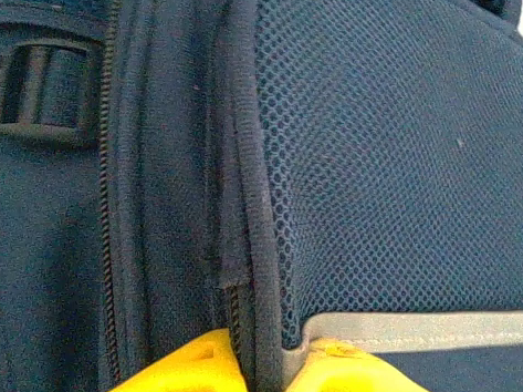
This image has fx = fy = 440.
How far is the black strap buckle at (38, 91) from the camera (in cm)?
12.8
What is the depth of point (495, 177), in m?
0.137
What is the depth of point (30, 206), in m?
0.124
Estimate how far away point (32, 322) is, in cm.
12.2
